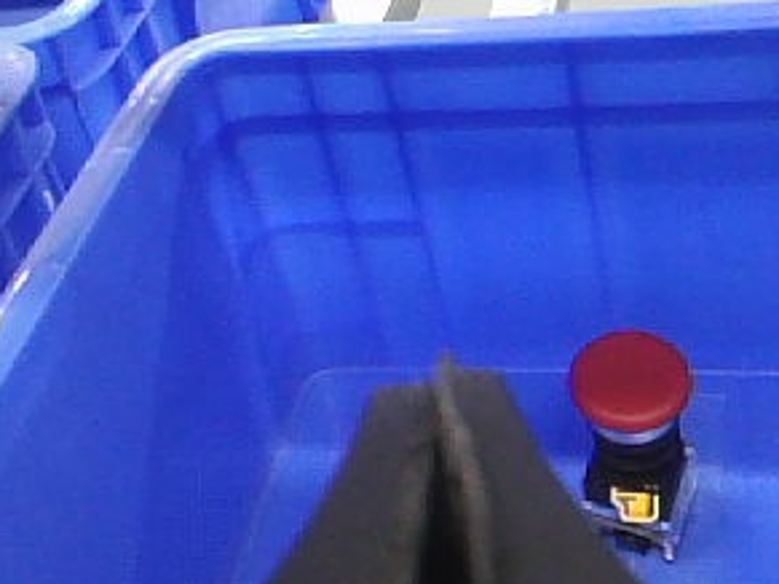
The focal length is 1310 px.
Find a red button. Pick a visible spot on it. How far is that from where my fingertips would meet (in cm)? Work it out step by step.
Where the fingertips would meet: at (437, 479), depth ≈ 11.7 cm
Red button: at (630, 384), depth ≈ 40.2 cm
Ahead = object depth − fingertip depth = 40.2 − 11.7 = 28.5 cm
Right of the fingertips ≈ 6.1 cm
Down from the fingertips ≈ 4.8 cm
Straight-line distance = √(ahead² + right² + down²) = √(28.5² + 6.1² + 4.8²) = 29.5 cm
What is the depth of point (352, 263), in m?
0.489
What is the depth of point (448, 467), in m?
0.096
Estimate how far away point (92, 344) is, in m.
0.376
